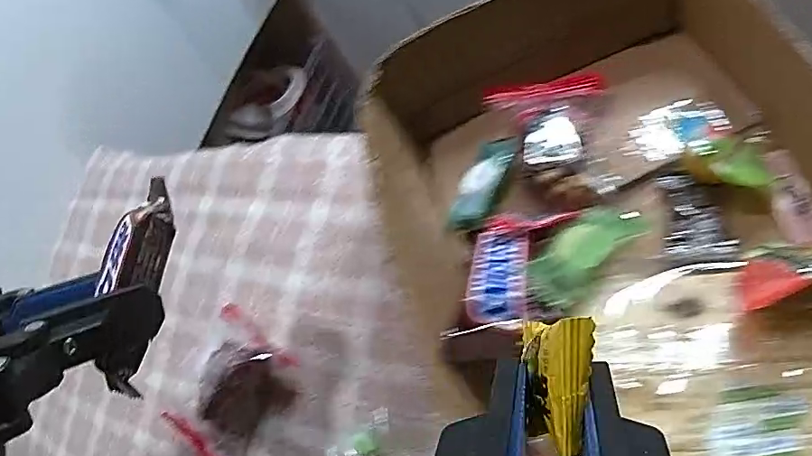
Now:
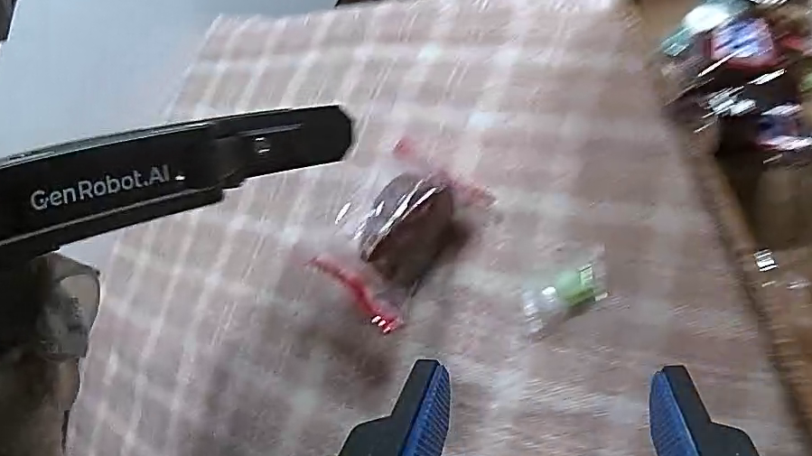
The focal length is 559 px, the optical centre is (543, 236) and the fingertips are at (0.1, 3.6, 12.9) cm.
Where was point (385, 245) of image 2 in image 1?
[214, 406]
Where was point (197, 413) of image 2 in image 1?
out of view
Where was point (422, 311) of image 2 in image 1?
out of view
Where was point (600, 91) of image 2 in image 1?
[392, 252]
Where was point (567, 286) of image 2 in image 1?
[362, 443]
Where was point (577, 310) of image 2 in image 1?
out of view
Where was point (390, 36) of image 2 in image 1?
[227, 188]
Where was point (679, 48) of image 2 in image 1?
[452, 216]
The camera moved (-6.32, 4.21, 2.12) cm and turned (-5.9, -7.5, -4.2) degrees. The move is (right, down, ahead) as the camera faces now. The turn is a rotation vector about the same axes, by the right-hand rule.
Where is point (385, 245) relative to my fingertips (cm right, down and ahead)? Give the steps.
Match in image 1: (214, 406)
Lens distortion: too large to triangulate
Estimated depth ~ 22.4 cm
Right of the camera ~ -6.5 cm
Down from the camera ~ 0.4 cm
From the fingertips = (right, down, depth) - fingertips = (-6.5, 0.4, 22.4) - (0.1, 3.6, 12.9) = (-6.6, -3.2, 9.5) cm
Between the fingers? no
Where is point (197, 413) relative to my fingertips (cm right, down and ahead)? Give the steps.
Match in image 1: out of view, so can't triangulate
Estimated depth ~ 25.8 cm
Right of the camera ~ -19.5 cm
Down from the camera ~ 9.9 cm
From the fingertips = (right, down, depth) - fingertips = (-19.5, 9.9, 25.8) - (0.1, 3.6, 12.9) = (-19.6, 6.3, 12.9) cm
Between the fingers? no
